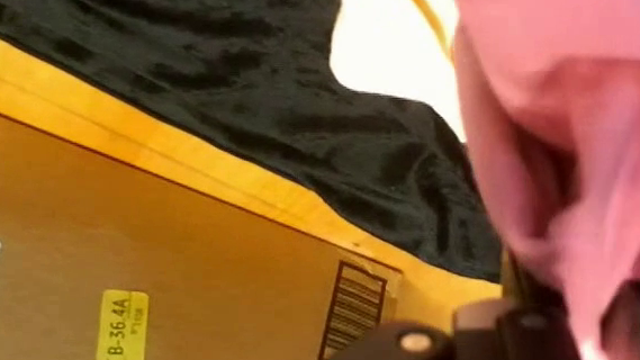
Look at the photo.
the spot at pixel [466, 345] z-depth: 0.13 m
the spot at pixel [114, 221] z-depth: 0.53 m
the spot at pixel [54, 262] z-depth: 0.50 m
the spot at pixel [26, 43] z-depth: 0.47 m
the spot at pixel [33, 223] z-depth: 0.51 m
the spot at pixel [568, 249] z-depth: 0.13 m
